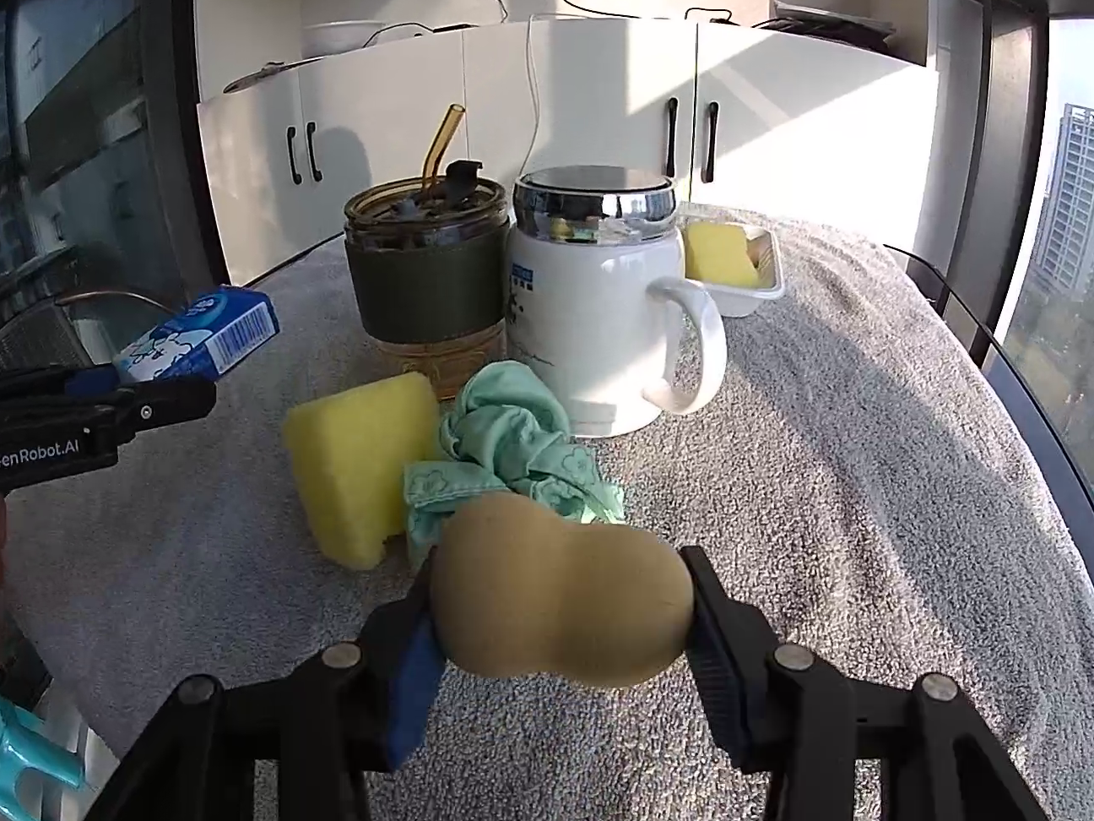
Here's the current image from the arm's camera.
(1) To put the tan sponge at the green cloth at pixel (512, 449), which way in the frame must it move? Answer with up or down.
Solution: up
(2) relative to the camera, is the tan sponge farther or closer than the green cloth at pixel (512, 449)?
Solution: closer
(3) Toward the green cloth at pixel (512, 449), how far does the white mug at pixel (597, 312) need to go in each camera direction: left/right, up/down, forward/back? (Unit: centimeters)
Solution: left: 3.1 cm / down: 5.6 cm / back: 4.6 cm
